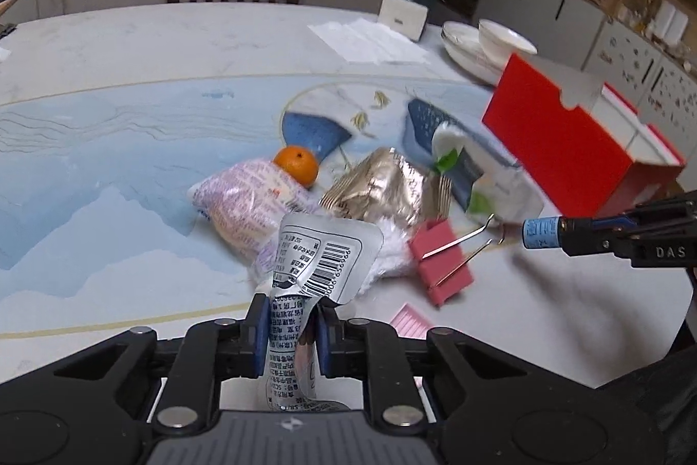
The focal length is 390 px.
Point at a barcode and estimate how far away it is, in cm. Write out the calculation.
Position in the image: (321, 280)
Edge pixels: (313, 296), (341, 245)
Size in pixels = sqrt((341 - 313)**2 + (296 - 245)**2) = 58 px
Actual size ~ 2.3 cm
Depth = focal length * actual size / size in pixels = 390 * 2.3 / 58 = 15.5 cm
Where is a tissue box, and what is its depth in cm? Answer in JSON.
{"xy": [404, 16], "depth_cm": 62.0}
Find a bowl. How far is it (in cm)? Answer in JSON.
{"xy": [498, 41], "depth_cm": 51.5}
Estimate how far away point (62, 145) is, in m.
0.312
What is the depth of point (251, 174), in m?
0.252
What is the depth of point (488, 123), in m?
0.455
